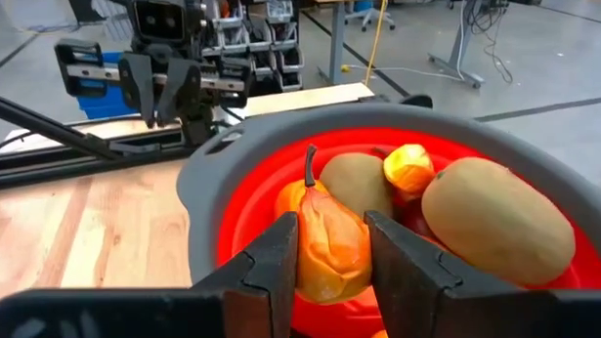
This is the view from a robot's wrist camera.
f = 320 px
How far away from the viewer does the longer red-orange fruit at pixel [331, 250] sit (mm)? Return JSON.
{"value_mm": 96}
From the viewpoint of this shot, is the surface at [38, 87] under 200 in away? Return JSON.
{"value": true}
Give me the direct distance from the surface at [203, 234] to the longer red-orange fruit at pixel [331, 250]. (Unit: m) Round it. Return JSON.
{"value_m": 0.07}
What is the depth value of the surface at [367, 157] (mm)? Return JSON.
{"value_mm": 204}
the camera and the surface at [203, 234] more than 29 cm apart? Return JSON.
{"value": false}
